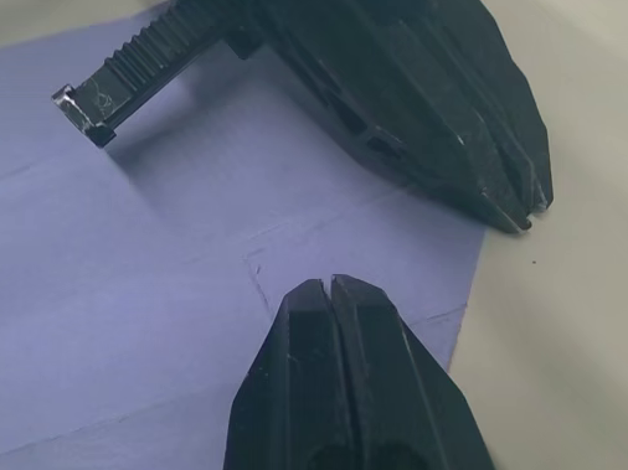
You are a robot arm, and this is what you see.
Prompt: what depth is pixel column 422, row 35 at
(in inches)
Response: Approx. 3.5 in

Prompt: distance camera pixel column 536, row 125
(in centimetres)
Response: Approx. 10.1 cm

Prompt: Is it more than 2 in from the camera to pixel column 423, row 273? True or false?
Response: True

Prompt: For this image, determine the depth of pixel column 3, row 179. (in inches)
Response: Approx. 4.4 in

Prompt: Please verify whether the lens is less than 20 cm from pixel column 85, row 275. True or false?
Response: True

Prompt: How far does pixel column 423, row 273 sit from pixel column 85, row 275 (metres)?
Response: Approx. 0.072 m

